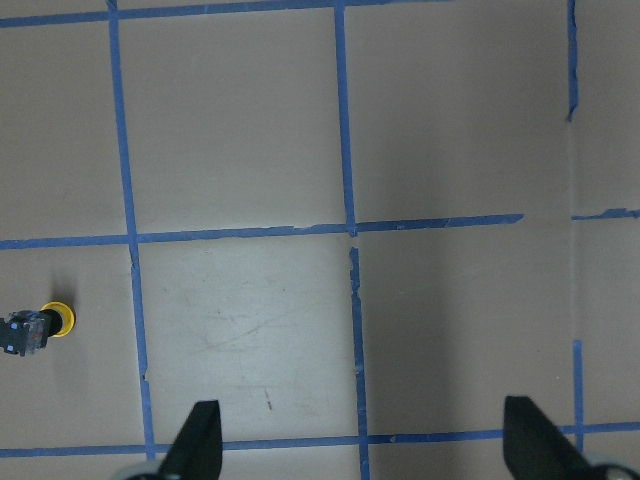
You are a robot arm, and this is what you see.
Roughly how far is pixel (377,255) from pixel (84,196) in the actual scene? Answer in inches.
12.9 inches
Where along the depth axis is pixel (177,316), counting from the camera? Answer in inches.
20.3 inches.
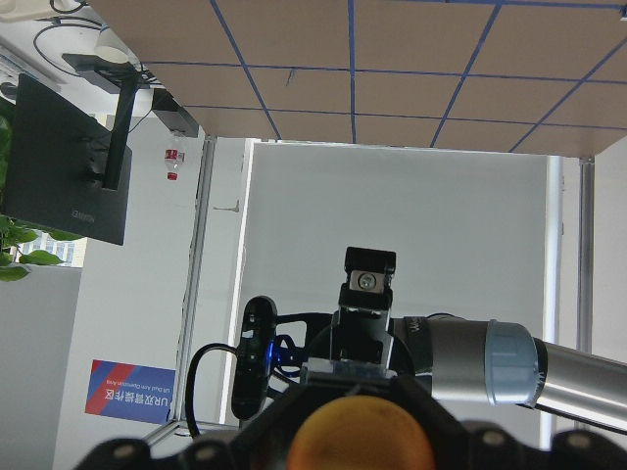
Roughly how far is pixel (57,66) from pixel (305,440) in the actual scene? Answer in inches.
56.9 inches
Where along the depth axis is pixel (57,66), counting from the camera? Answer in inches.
49.6 inches.
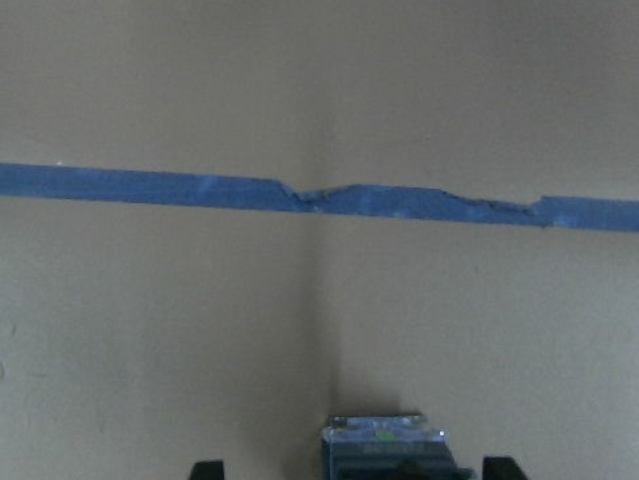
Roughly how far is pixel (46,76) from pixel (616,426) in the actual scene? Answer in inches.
8.4 inches
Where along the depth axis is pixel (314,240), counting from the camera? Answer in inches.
7.6 inches.
